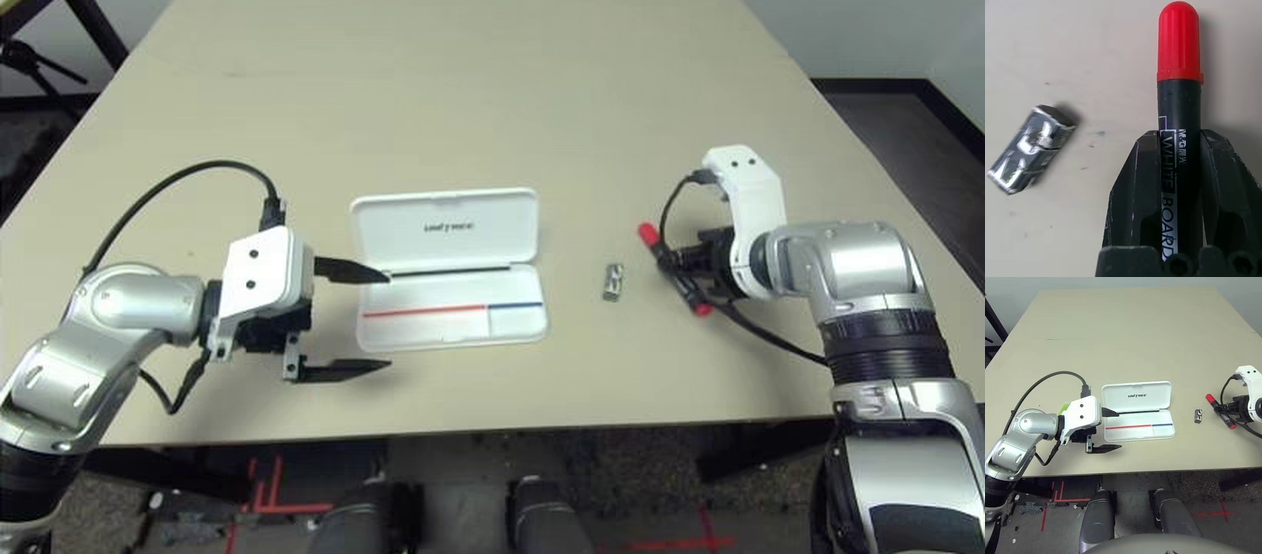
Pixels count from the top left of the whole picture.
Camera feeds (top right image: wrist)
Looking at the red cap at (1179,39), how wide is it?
1.7 cm
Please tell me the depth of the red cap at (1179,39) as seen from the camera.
11.6 cm
